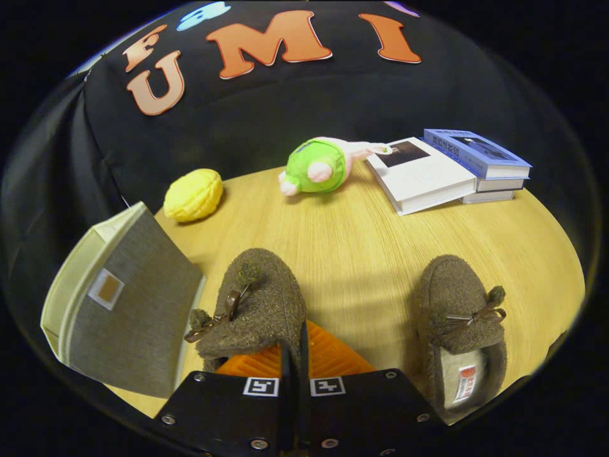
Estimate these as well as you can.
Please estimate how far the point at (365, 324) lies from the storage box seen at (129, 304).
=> 26.1 cm or so.
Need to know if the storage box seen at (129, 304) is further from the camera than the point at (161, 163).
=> No.
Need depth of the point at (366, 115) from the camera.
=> About 53.1 cm from the camera.
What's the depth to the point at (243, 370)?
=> 7.4 cm.
